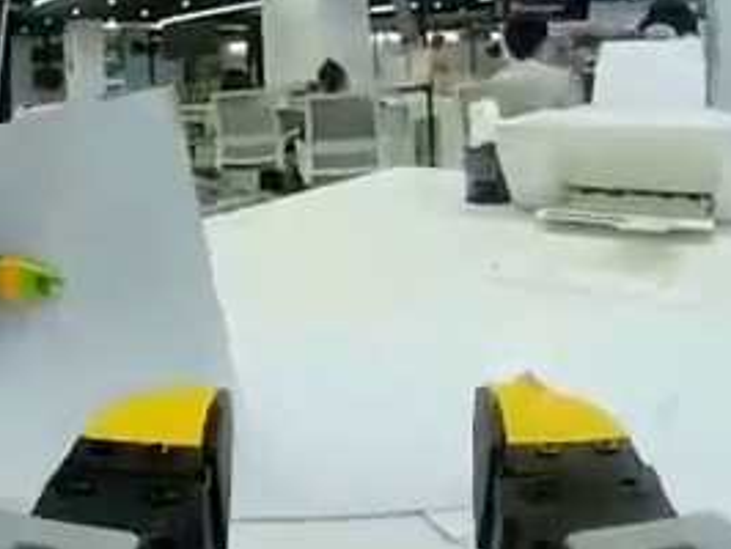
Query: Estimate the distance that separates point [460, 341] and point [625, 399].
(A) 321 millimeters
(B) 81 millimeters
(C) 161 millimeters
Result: C
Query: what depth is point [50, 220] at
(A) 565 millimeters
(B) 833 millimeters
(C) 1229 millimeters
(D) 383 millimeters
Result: D
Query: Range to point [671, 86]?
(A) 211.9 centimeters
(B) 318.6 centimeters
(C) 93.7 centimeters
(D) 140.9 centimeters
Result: C
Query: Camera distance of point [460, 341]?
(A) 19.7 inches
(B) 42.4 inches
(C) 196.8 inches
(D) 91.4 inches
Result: A
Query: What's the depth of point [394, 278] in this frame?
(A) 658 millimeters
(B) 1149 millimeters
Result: A
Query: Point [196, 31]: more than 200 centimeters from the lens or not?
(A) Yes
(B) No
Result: A
